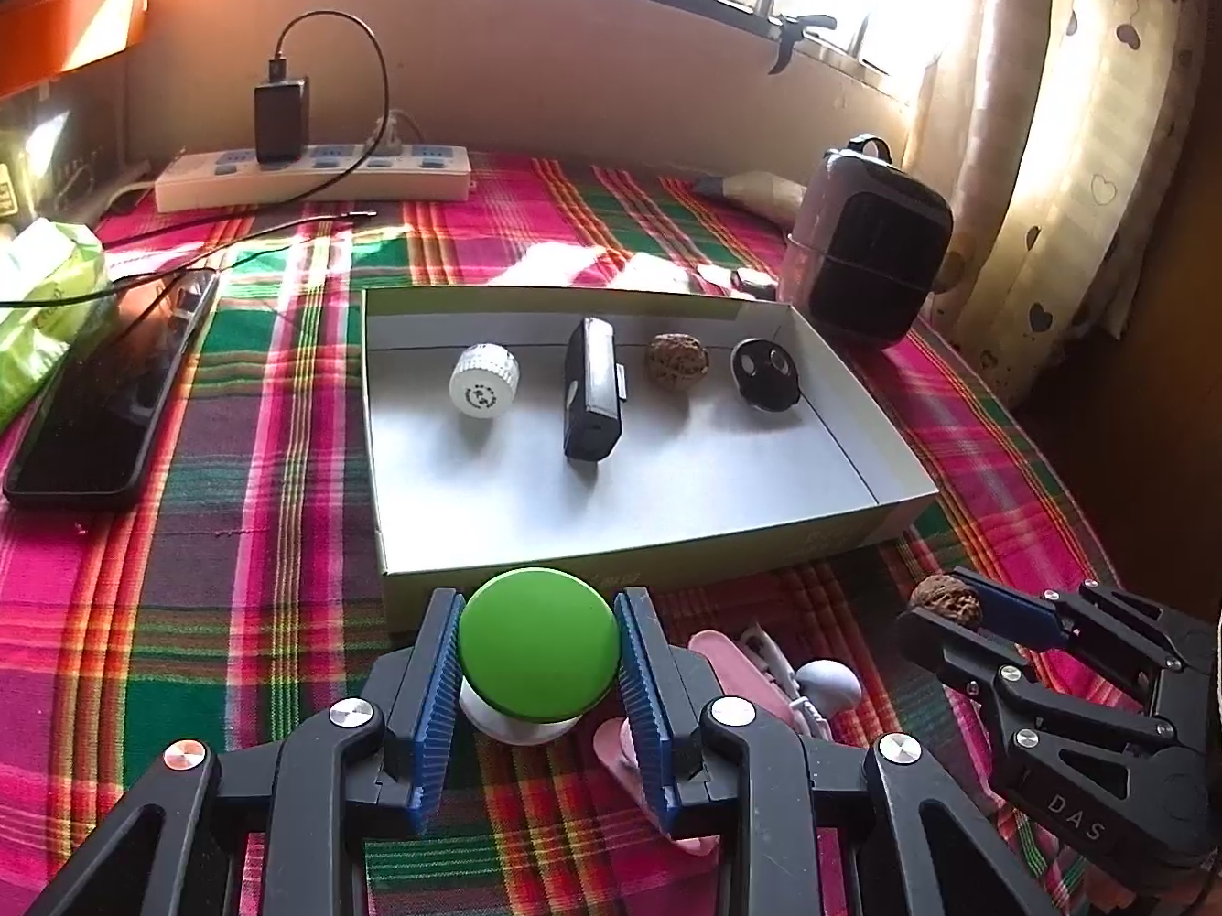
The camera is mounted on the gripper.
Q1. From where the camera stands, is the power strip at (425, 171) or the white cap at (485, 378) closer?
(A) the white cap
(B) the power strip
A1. A

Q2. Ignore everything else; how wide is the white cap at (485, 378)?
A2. 0.027m

